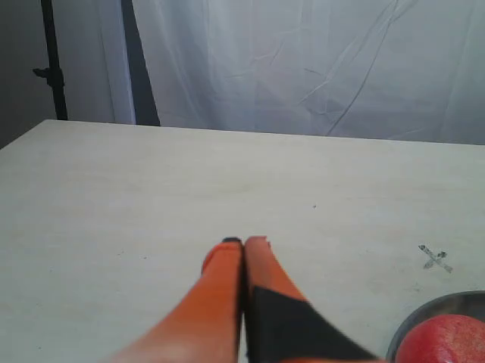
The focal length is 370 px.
### Estimate the distance from the camera to the apple at column 443, row 342. Give it in inches.
10.3 in

### so is the apple at column 443, row 342 left of the tool tip or what
no

